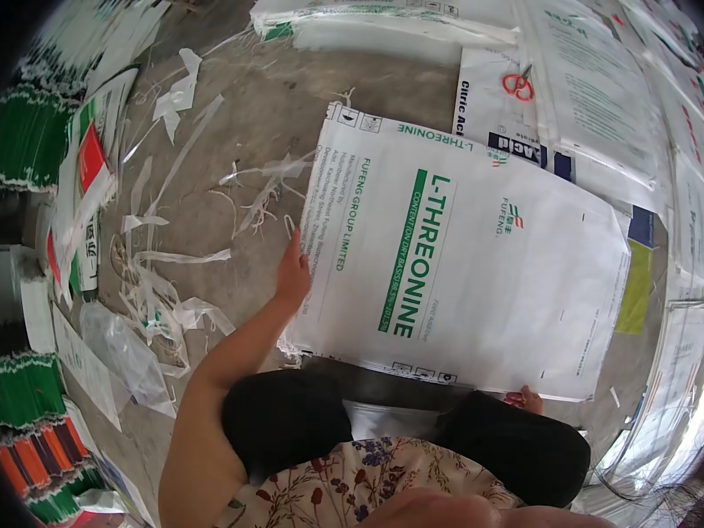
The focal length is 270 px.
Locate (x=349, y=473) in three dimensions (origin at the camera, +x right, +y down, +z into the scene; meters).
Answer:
(-0.007, 0.199, 0.202)

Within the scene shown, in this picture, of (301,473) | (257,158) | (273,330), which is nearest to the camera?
(301,473)

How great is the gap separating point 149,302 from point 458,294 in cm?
87.0

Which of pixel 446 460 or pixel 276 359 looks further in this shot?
pixel 276 359

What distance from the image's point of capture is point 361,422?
0.612 metres

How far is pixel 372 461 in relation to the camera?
0.741ft

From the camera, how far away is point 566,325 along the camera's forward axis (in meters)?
0.515

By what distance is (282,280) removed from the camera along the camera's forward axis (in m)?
0.501

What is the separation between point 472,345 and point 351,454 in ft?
1.408

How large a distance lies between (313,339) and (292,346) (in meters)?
0.053

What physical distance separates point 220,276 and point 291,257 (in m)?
0.272

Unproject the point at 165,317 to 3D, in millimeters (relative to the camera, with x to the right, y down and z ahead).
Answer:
(-582, 154, 684)

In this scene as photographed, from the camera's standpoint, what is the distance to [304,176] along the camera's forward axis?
2.048 ft

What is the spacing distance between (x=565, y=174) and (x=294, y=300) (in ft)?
2.358

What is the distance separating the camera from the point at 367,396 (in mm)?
603

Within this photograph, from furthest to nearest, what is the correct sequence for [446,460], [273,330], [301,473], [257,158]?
1. [257,158]
2. [273,330]
3. [446,460]
4. [301,473]

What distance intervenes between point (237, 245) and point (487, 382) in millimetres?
708

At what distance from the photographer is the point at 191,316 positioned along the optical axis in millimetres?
669

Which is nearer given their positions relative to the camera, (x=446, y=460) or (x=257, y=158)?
(x=446, y=460)

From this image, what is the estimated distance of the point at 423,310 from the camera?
0.571 m

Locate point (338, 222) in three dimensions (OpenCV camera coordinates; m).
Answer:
(-0.029, -0.089, 0.581)

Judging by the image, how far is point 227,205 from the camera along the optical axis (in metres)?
0.652

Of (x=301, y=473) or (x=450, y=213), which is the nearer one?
(x=301, y=473)
